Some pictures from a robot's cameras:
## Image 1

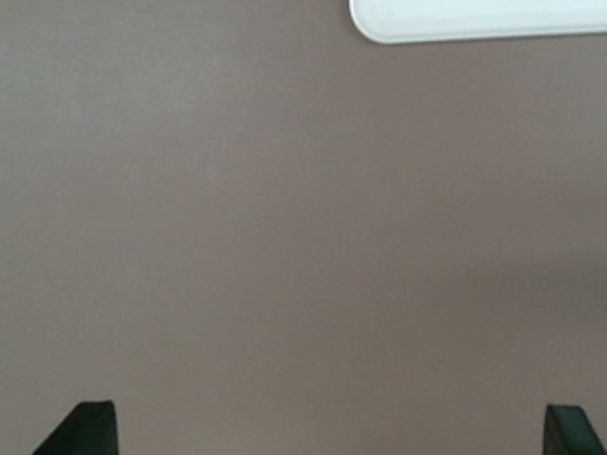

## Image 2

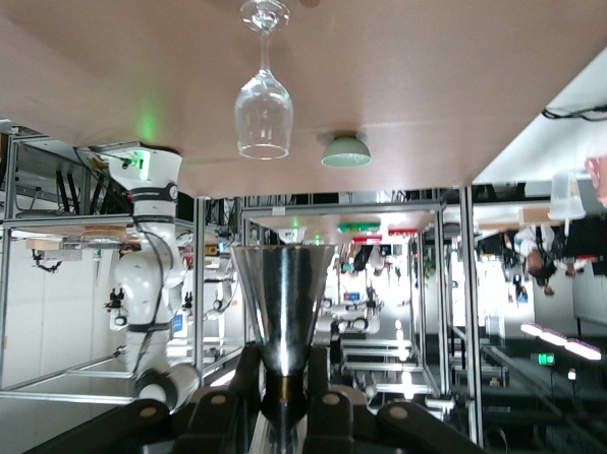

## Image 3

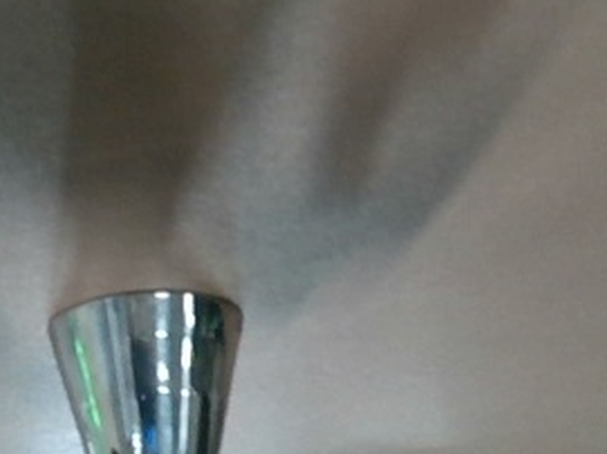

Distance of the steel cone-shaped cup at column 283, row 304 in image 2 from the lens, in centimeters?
About 13.7 cm.

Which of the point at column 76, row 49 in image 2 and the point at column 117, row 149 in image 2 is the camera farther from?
The point at column 117, row 149 in image 2.

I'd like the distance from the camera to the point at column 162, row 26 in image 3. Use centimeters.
The depth is 9.7 cm.

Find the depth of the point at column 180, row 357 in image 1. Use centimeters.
The depth is 69.1 cm.

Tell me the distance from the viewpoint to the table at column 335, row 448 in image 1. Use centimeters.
It's about 69.7 cm away.

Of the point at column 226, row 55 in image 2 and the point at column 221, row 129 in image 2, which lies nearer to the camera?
The closer one is the point at column 226, row 55 in image 2.

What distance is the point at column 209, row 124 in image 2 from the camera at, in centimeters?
About 95.1 cm from the camera.

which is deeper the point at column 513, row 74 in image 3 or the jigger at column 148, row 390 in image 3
The jigger at column 148, row 390 in image 3 is the farther one.

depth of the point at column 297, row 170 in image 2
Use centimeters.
Estimated at 138.6 cm.

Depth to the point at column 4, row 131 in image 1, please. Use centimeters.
The point at column 4, row 131 in image 1 sits about 66.9 cm away.

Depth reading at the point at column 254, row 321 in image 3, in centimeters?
18.8 cm.

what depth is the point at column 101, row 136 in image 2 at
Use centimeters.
Estimated at 101.3 cm.

